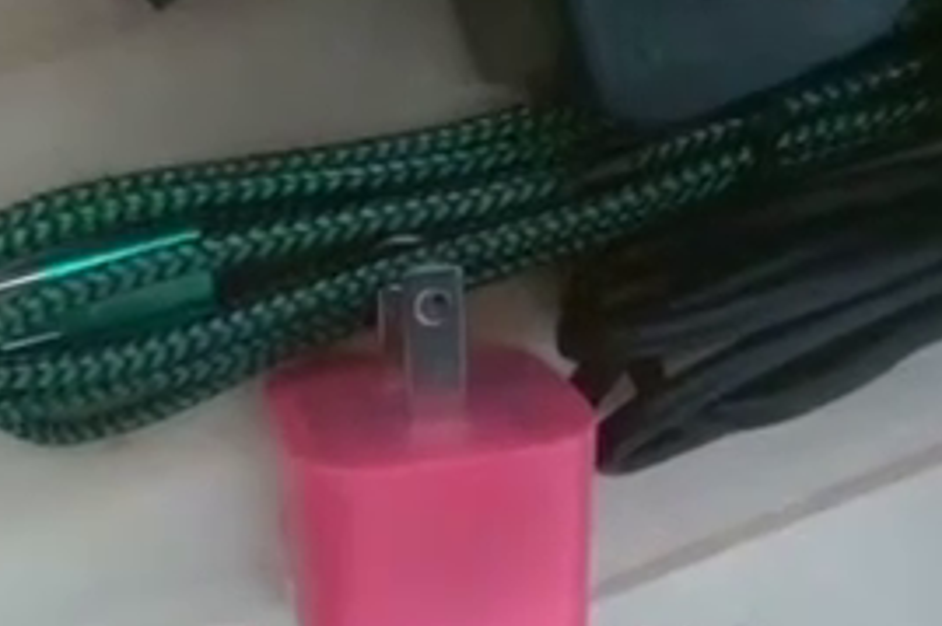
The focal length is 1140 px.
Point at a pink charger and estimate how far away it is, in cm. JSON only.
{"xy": [439, 435], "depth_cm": 11.8}
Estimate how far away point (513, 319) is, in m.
0.14
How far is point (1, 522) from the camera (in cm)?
14.5
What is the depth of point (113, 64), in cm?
12.4
